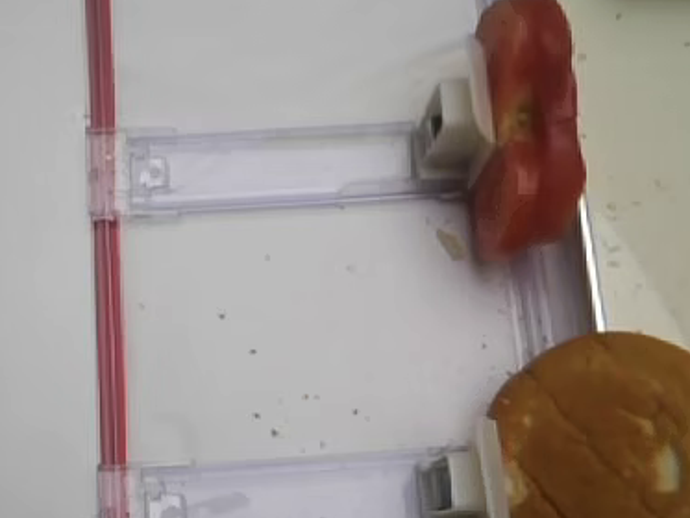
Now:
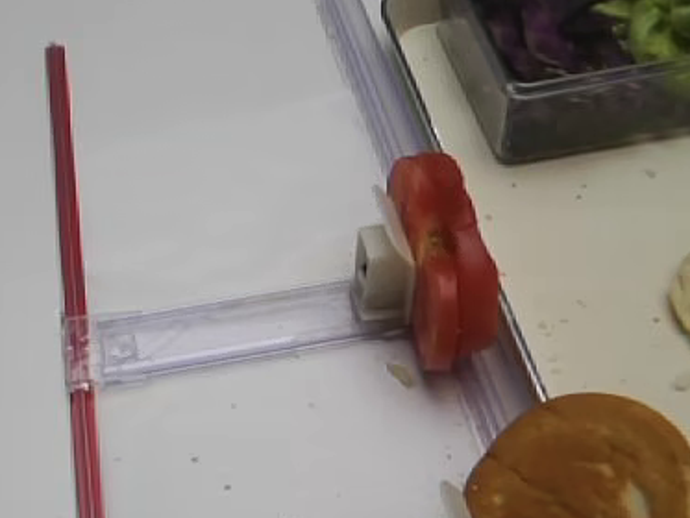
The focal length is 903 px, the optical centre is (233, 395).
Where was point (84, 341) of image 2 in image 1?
[110, 159]
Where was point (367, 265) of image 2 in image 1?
[440, 122]
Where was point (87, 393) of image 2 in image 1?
[112, 223]
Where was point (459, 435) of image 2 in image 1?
[499, 324]
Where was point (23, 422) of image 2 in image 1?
[43, 249]
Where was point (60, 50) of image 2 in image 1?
out of view
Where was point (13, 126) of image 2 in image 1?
out of view
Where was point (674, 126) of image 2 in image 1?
out of view
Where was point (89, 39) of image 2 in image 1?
out of view
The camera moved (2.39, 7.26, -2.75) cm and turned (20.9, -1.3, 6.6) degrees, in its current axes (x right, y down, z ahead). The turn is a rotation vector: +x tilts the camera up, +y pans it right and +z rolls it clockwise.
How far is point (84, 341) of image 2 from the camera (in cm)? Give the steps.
In image 1: (110, 159)
Lens distortion: small
With the camera's turn undone = (110, 159) rotated by (-20.9, 1.3, -6.6) degrees = (127, 508)
Disparity in y = 508 - 341 = 167 px
Pixels from centre = 508 - 395 = 113 px
Depth = (focal length * move down - pixels from centre * move ahead) / disparity = (903 * 7.26 - 113 * (-2.75)) / 167 = (6555.78 - (-310.75)) / 167 = 6866.53 / 167 = 41.1 cm
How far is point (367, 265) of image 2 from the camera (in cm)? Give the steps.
In image 1: (440, 122)
Lens distortion: small
With the camera's turn undone = (440, 122) rotated by (-20.9, 1.3, -6.6) degrees = (439, 436)
Disparity in y = 436 - 265 = 171 px
Pixels from centre = 436 - 395 = 41 px
Depth = (focal length * move down - pixels from centre * move ahead) / disparity = (903 * 7.26 - 41 * (-2.75)) / 171 = (6555.78 - (-112.75)) / 171 = 6668.53 / 171 = 39.0 cm
